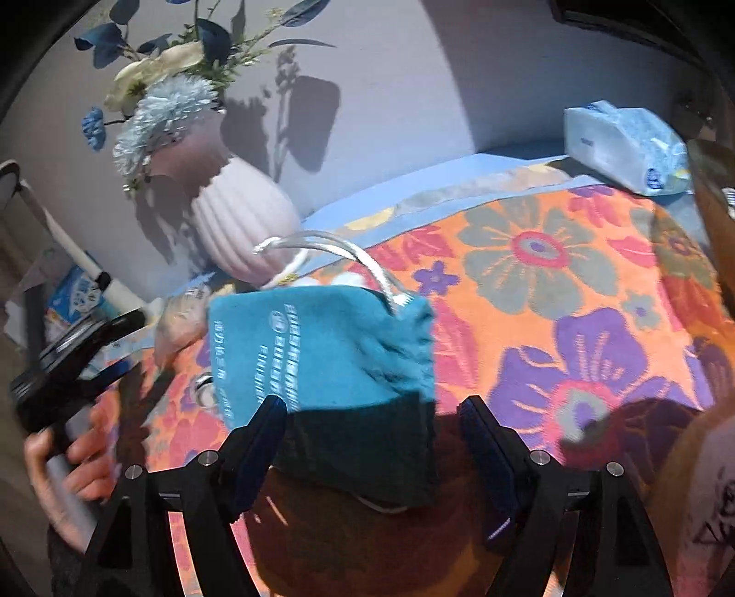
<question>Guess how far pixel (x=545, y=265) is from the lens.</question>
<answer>About 14.3 cm from the camera.</answer>
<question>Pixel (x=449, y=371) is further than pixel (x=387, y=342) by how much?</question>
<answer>It's 5.1 cm deeper.</answer>
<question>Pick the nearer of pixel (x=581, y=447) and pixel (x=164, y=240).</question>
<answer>Should be pixel (x=581, y=447).</answer>
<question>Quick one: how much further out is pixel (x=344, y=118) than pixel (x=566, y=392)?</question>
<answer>14.7 cm more distance.</answer>
